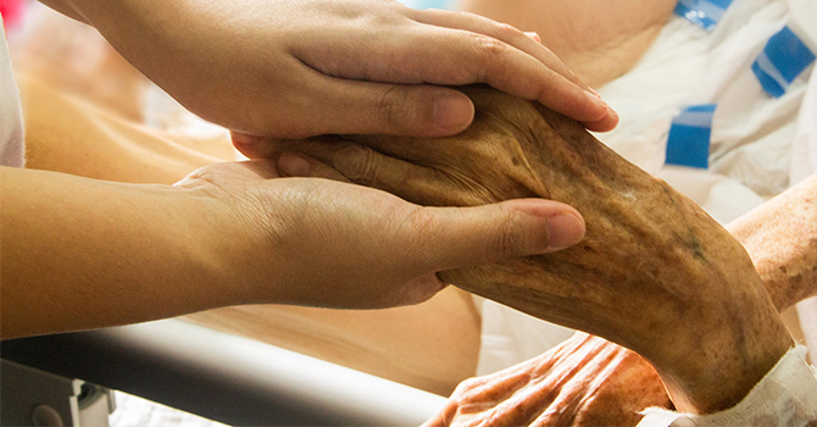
Estimate depth: the blue medical tape at x=690, y=137. (Unit: inches) Return JSON.
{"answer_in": 16.0}
